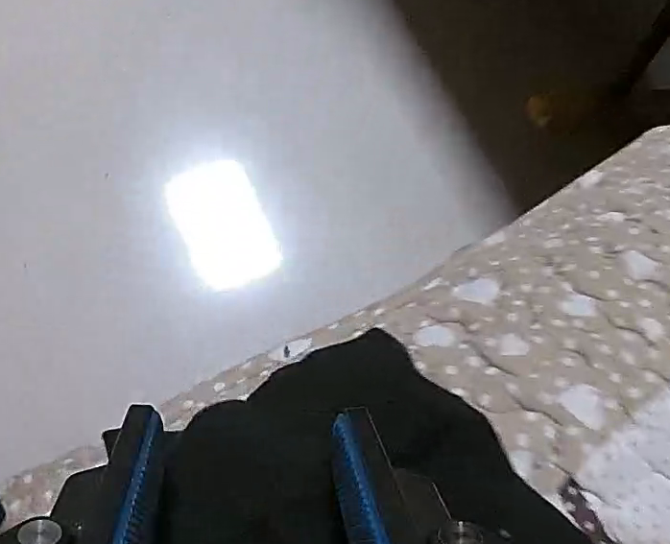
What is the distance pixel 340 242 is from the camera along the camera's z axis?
523 mm

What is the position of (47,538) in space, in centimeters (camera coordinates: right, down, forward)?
(-4.1, 4.0, 7.4)

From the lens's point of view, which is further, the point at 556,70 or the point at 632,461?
the point at 556,70

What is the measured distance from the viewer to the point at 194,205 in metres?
0.511

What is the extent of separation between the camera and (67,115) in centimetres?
51.6

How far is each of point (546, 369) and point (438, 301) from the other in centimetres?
4.9

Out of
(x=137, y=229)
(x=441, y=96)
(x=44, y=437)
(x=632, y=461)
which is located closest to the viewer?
(x=632, y=461)

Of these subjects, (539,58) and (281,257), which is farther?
(539,58)

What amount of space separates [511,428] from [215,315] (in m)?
0.361

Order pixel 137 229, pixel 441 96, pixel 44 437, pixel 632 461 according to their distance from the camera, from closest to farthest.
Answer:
pixel 632 461, pixel 44 437, pixel 137 229, pixel 441 96

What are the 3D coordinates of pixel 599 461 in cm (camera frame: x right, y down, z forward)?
(7.5, 5.2, 14.8)

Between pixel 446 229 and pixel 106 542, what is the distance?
494 millimetres

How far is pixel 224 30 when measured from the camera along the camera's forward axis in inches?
22.49

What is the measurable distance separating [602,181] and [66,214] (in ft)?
1.425

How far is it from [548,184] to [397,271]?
7.72 inches

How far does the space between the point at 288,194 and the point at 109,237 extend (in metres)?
0.164

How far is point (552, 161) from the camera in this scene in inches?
23.17

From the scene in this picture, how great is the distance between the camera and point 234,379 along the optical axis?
19.4 centimetres

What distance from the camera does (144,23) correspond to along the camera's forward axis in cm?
56.1

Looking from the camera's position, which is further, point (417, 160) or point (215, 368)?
point (417, 160)

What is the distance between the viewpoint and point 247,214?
0.516m

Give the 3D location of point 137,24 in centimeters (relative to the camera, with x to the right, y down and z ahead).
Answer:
(-20.1, -26.3, 55.9)

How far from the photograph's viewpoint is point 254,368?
7.78 inches
